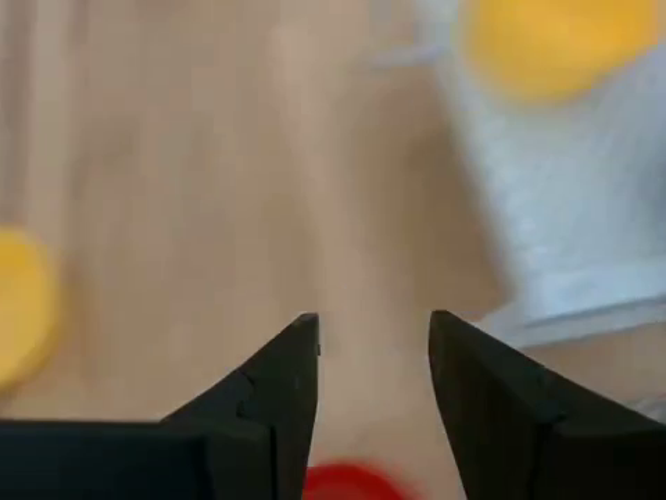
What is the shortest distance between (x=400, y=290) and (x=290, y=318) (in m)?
0.092

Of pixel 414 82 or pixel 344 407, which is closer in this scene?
pixel 344 407

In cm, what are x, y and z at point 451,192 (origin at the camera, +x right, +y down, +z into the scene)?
(10.8, -5.2, 41.1)

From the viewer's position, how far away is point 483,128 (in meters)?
0.270

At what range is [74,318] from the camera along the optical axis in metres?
0.329

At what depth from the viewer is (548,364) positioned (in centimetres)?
35.5

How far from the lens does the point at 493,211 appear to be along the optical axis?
9.85 inches

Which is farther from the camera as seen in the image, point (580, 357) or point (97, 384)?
point (580, 357)

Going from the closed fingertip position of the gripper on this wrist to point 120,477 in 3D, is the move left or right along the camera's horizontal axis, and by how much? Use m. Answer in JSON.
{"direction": "left", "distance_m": 0.026}

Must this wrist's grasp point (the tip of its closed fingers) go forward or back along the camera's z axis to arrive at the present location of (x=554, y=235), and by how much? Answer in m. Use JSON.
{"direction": "forward", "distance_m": 0.135}

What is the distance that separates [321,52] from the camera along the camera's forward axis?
0.462 m

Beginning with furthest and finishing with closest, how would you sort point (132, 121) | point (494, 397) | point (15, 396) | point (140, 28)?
1. point (140, 28)
2. point (132, 121)
3. point (15, 396)
4. point (494, 397)

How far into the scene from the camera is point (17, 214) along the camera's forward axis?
35.7 centimetres

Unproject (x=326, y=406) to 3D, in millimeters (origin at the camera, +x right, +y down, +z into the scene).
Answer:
(-5, 113, 324)

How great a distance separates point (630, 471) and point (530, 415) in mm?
17

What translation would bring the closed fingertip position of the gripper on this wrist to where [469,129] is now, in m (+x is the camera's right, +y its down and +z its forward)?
(0.072, -0.091, 0.159)

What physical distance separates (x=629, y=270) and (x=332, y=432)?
213mm

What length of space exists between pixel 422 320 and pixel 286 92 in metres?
0.251

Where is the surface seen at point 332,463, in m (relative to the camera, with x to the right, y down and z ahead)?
(-0.001, 0.148, 0.309)

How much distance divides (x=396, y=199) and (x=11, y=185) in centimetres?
32.5

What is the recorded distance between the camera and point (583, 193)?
25.9 centimetres

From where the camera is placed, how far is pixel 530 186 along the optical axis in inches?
10.10

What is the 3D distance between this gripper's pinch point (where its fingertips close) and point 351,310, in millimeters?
248

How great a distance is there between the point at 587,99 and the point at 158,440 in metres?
0.333

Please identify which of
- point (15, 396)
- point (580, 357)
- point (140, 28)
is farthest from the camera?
point (140, 28)

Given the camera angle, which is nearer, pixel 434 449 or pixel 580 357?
pixel 434 449

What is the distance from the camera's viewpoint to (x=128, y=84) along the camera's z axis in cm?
42.0
